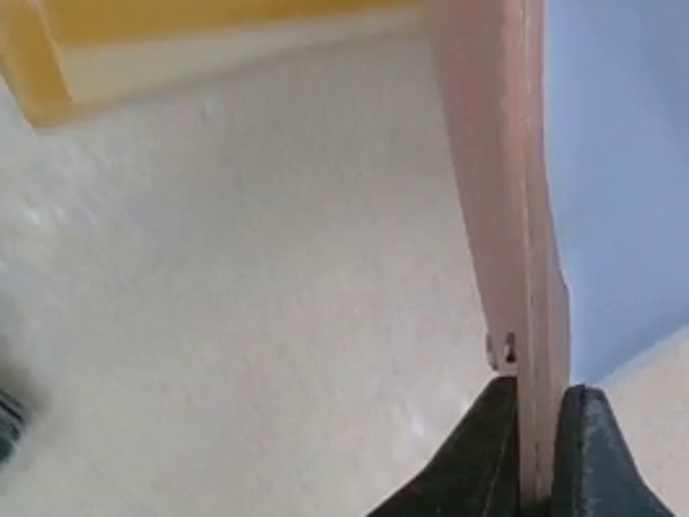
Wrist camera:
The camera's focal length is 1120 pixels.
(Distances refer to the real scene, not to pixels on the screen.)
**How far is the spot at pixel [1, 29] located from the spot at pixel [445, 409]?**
14.0 centimetres.

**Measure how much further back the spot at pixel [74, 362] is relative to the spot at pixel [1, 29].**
4.8 centimetres.

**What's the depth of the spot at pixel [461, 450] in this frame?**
11.2 centimetres.

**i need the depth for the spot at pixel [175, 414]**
29.9 centimetres.

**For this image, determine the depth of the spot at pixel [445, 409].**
30.1 centimetres.

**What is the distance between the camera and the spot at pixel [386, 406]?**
30.0 centimetres.

